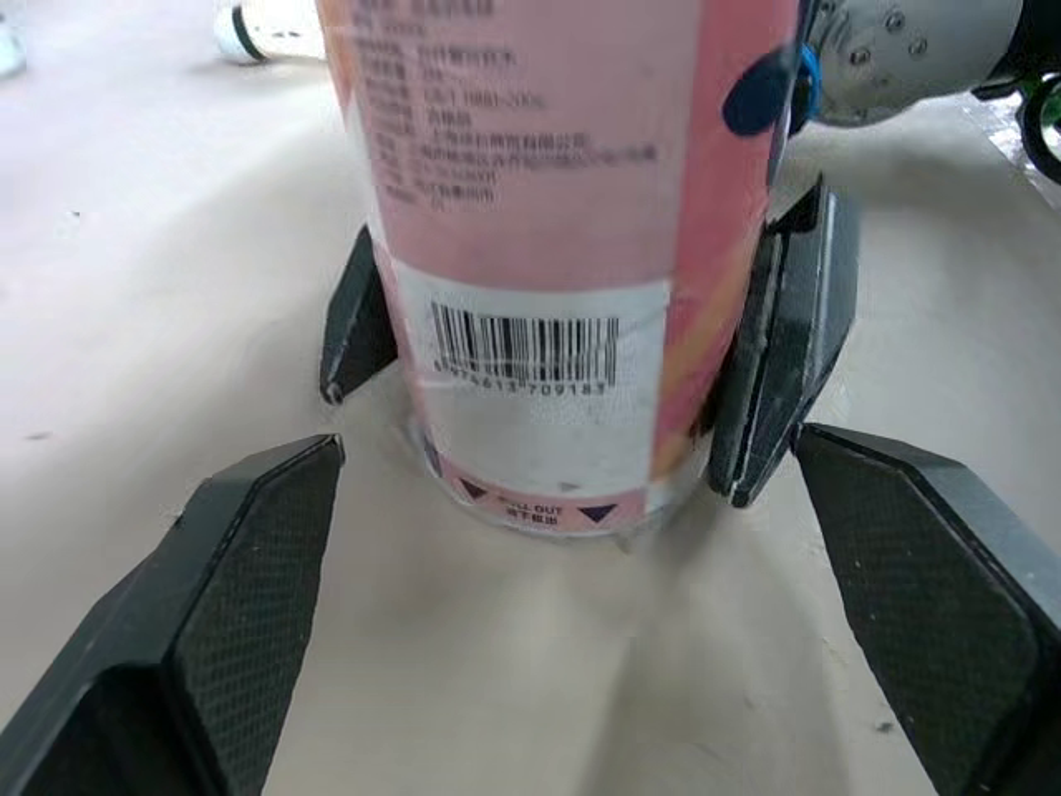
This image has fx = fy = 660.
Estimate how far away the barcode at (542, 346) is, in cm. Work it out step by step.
Physical size: about 2.4 cm
Edges: (437, 338), (615, 353)
Apparent size = sqrt((615 - 437)^2 + (353 - 338)^2) = 179 px
Distance = focal length * physical size / apparent size = 660 * 2.4 / 179 = 8.8 cm
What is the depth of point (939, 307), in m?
0.162
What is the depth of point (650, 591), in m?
0.108
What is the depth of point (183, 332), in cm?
16.3
